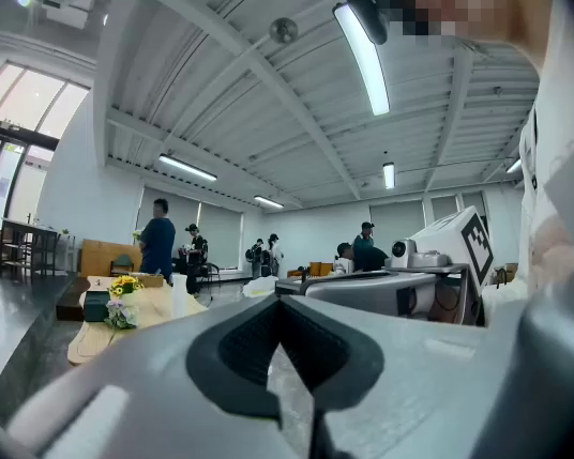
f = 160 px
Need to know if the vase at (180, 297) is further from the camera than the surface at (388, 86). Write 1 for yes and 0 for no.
0

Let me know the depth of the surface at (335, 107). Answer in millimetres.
1700 millimetres

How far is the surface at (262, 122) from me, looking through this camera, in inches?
79 inches

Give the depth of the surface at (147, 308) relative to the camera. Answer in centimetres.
72 centimetres

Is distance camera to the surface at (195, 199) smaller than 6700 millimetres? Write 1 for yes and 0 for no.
1

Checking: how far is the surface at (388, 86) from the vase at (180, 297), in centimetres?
266 centimetres

